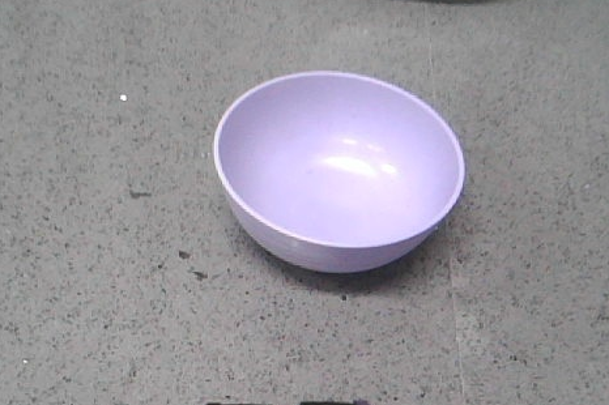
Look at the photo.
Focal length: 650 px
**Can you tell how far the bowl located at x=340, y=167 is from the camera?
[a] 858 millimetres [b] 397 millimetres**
[b]

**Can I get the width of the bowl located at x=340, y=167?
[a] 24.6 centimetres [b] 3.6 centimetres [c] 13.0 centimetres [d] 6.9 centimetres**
[c]

